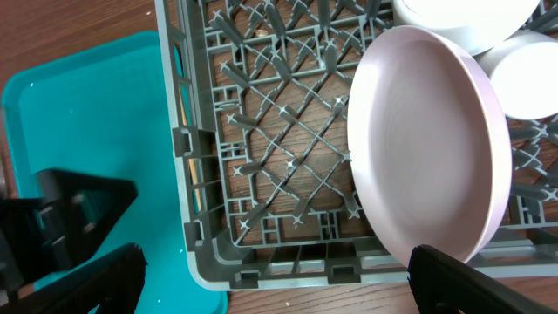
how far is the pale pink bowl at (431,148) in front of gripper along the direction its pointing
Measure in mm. around 127 millimeters
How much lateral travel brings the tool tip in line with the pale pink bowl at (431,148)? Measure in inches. right: 4.6 inches
